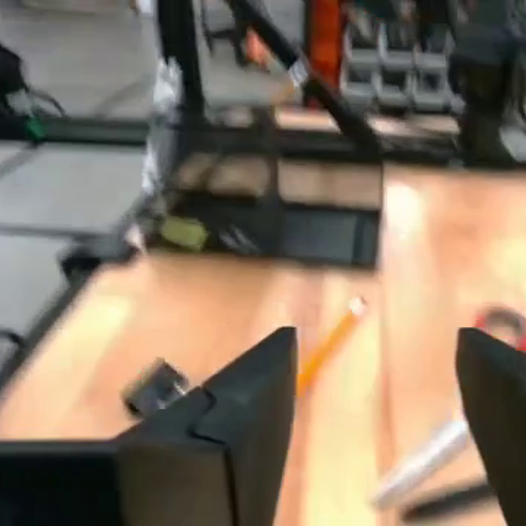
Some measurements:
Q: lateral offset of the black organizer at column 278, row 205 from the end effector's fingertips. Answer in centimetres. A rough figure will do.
6 left
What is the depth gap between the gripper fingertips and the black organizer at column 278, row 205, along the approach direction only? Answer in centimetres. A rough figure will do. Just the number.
36
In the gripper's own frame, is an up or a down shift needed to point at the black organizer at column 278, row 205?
down
